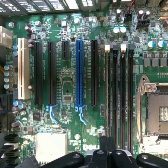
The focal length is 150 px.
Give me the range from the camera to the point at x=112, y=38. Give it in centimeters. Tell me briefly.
I'd estimate 20.2 centimeters.

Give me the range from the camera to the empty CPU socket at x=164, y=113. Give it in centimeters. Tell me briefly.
I'd estimate 18.9 centimeters.

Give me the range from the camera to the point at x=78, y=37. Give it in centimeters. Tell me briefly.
I'd estimate 21.1 centimeters.

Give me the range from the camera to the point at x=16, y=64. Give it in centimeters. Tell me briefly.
I'd estimate 22.3 centimeters.

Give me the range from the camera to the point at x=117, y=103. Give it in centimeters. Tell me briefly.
I'd estimate 19.9 centimeters.

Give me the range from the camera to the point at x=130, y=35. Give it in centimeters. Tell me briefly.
I'd estimate 19.8 centimeters.

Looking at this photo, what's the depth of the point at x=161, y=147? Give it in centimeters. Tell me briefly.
Close to 18.3 centimeters.

